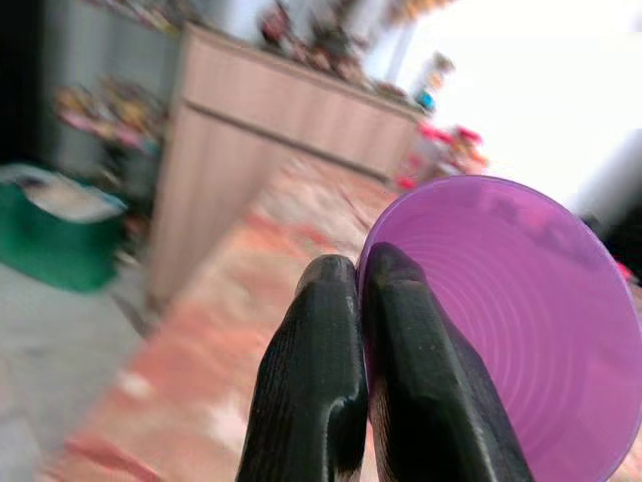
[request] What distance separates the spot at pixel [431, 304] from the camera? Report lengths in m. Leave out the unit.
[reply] 0.069
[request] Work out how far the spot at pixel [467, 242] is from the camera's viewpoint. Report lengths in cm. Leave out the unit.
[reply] 12.6
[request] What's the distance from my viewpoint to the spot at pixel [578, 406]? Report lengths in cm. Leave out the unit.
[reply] 10.5
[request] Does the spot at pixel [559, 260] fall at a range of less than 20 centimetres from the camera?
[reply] yep
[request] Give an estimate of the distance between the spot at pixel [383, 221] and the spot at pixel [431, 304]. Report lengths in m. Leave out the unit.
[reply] 0.042
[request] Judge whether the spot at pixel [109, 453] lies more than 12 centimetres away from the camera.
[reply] yep
